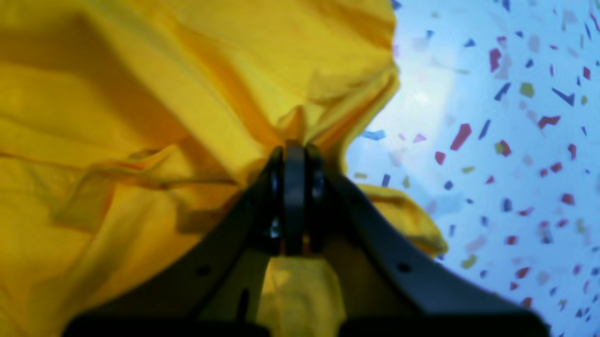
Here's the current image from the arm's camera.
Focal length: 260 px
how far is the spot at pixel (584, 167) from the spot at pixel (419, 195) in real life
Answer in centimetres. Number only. 15.4
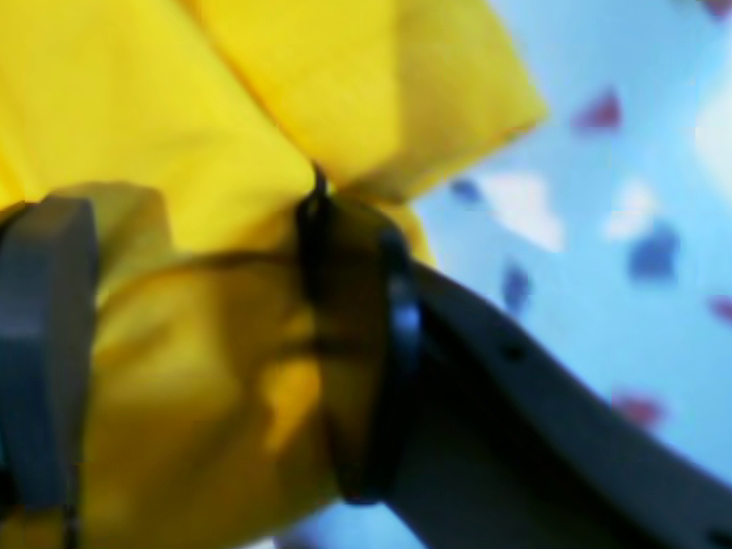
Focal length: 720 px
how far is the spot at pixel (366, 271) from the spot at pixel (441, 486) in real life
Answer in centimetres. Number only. 2.6
